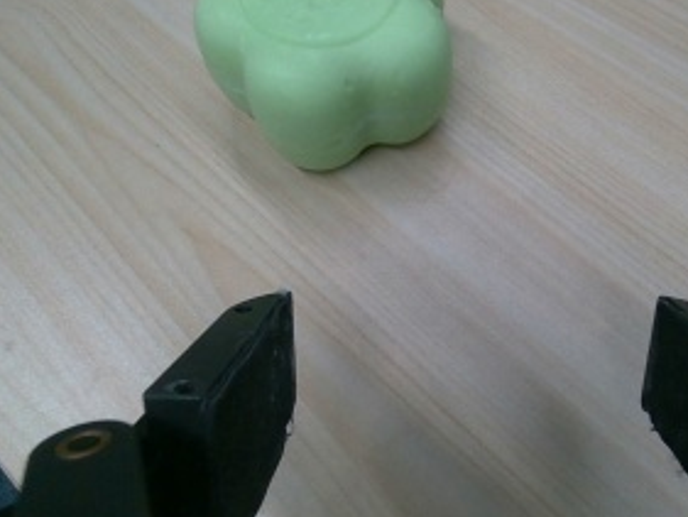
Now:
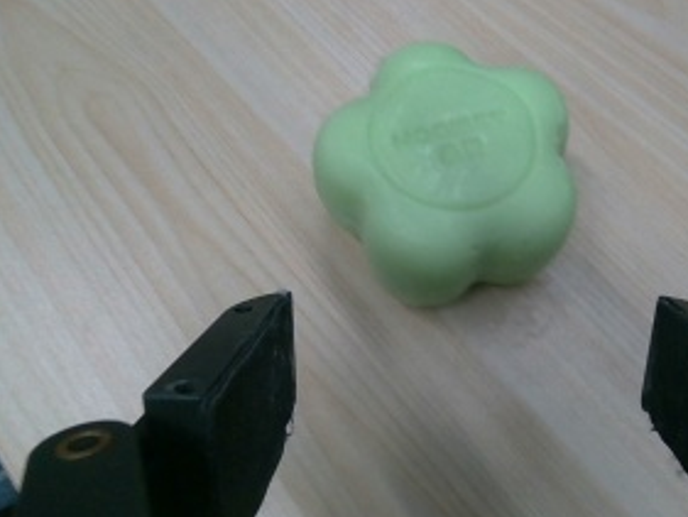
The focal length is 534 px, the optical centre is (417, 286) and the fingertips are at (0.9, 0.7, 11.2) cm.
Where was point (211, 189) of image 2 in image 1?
[117, 96]
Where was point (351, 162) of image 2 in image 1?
[224, 20]
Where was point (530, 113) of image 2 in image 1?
out of view
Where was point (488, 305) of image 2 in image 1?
[390, 168]
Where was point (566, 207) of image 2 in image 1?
[435, 36]
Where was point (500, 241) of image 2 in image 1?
[373, 74]
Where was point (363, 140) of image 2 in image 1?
out of view
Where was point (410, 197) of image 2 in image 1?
[279, 40]
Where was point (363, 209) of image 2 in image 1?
[242, 65]
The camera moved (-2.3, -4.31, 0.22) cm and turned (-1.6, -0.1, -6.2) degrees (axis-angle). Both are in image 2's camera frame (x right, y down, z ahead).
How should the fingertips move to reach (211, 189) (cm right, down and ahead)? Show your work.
In image 1: (117, 96)
Lens distortion: small
With the camera's turn undone = (117, 96) rotated by (1.6, 0.1, 6.2) degrees = (138, 48)
Parallax in y = 48 - 189 = -141 px
Pixels from centre = 48 - 286 = -238 px
Depth = (focal length × move down - pixels from centre × move ahead) / parallax = (534 × (-4.31) - (-238) × 0.22) / (-141) = (-2301.54 - (-52.36)) / (-141) = -2249.18 / (-141) = 16.0 cm
Right of the camera = (x - centre x) × depth / focal length = (211 - 417) × 16.0 / 534 = -6.2 cm
Down from the camera = (y - centre y) × depth / focal length = (189 - 286) × 16.0 / 534 = -2.9 cm
From the fingertips = (right, down, depth) - fingertips = (-6.2, -2.9, 16.0) - (0.9, 0.7, 11.2) = (-7.1, -3.6, 4.8) cm
Between the fingers? no
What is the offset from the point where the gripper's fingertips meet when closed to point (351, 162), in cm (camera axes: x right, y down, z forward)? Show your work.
In image 1: (224, 20)
Lens distortion: small
With the camera's turn undone = (224, 20) rotated by (1.6, 0.1, 6.2) degrees = (253, -18)
Parallax in y = -18 - 162 = -180 px
Pixels from centre = -18 - 286 = -304 px
Depth = (focal length × move down - pixels from centre × move ahead) / parallax = (534 × (-4.31) - (-304) × 0.22) / (-180) = (-2301.54 - (-66.88)) / (-180) = -2234.66 / (-180) = 12.4 cm
Right of the camera = (x - centre x) × depth / focal length = (351 - 417) × 12.4 / 534 = -1.5 cm
Down from the camera = (y - centre y) × depth / focal length = (162 - 286) × 12.4 / 534 = -2.9 cm
From the fingertips = (right, down, depth) - fingertips = (-1.5, -2.9, 12.4) - (0.9, 0.7, 11.2) = (-2.4, -3.6, 1.2) cm
Between the fingers? no
